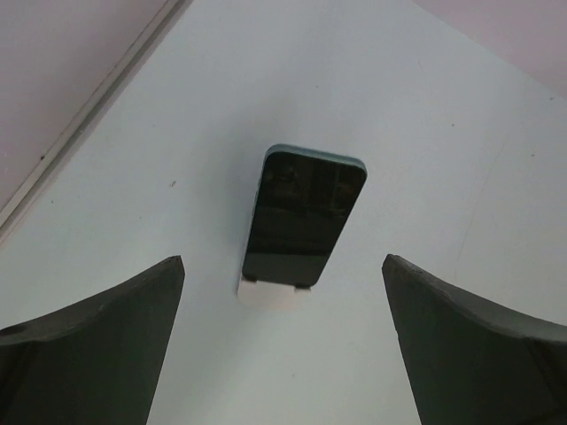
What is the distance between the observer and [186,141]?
15.09 inches

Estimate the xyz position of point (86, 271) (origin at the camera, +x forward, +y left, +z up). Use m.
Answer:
(0.348, 0.203, -0.057)

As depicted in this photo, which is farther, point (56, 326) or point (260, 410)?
point (260, 410)

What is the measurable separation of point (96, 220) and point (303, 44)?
0.314m

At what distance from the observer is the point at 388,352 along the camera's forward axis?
14.95 inches

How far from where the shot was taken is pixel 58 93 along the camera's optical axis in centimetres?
37.0

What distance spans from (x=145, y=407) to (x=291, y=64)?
15.54 inches

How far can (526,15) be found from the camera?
0.406m

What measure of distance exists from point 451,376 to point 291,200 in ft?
0.560

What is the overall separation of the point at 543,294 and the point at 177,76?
508 millimetres

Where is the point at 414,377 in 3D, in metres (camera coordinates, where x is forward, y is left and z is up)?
(0.114, -0.042, -0.054)

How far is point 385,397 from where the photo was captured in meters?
0.372

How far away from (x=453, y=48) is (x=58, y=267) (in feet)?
1.768

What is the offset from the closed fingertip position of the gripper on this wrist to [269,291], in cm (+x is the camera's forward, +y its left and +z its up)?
(22.2, 1.6, -6.4)

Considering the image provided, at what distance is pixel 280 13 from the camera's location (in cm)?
42.5

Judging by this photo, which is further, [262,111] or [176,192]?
[262,111]

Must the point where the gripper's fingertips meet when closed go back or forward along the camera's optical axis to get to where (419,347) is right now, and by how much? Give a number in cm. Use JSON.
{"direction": "back", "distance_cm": 4.0}

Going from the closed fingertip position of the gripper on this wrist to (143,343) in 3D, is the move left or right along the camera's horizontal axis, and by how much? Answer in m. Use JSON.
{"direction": "left", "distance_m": 0.043}

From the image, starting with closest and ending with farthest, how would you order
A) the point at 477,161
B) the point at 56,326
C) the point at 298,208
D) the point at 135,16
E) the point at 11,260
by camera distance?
the point at 56,326
the point at 298,208
the point at 11,260
the point at 135,16
the point at 477,161

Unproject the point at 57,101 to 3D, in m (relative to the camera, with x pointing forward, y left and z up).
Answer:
(0.371, 0.249, 0.124)

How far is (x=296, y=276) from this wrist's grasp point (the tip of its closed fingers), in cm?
16.2

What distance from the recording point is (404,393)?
1.231 ft

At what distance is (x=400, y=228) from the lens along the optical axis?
0.404 m

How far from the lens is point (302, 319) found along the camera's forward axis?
0.372m

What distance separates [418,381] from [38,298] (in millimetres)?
367

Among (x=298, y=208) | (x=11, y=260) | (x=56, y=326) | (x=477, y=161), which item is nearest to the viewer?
(x=56, y=326)
